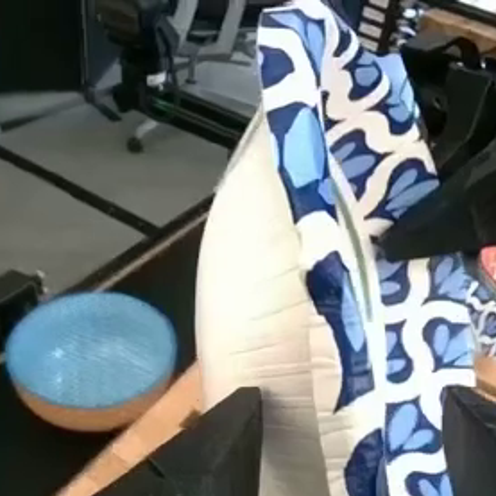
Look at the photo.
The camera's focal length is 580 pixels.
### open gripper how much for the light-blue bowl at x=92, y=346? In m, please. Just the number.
0.115

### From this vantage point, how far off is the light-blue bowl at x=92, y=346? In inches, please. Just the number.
18.2

